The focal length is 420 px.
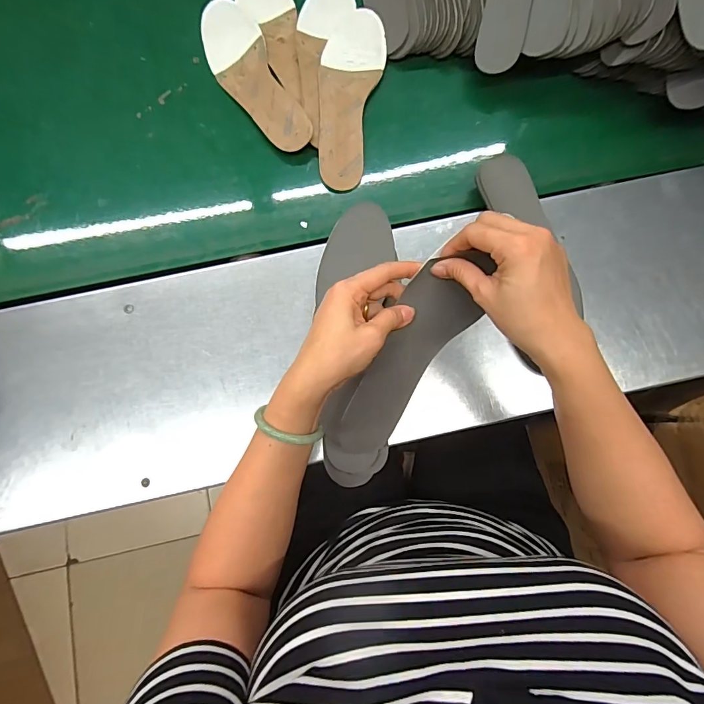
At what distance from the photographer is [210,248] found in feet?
1.706

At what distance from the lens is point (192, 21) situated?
0.583 m

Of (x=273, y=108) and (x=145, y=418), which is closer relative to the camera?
(x=145, y=418)

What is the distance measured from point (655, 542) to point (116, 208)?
657 mm

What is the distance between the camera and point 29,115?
1.867 feet

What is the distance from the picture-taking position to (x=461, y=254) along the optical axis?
342 millimetres

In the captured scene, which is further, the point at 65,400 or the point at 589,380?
the point at 65,400

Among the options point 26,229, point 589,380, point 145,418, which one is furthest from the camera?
point 26,229

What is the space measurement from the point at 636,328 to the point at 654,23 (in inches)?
13.50

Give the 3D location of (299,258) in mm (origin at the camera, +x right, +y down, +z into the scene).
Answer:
(-62, -111, 492)

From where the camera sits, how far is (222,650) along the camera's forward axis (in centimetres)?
27.2

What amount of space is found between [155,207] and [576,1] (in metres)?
0.566

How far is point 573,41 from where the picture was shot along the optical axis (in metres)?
0.493

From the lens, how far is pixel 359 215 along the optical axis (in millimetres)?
459

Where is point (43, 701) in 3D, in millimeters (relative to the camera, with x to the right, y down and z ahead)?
(-753, 851, 1020)

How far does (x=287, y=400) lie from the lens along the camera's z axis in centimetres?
32.8

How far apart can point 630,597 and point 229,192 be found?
21.96 inches

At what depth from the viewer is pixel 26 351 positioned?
0.476 m

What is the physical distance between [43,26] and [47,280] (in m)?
0.399

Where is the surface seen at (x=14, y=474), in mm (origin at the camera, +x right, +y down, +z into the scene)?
(-363, 132, 450)

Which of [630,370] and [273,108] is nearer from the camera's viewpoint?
[630,370]

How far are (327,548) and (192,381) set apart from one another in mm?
230

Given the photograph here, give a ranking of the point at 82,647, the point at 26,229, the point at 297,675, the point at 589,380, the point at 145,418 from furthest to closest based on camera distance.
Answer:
the point at 82,647 → the point at 26,229 → the point at 145,418 → the point at 589,380 → the point at 297,675
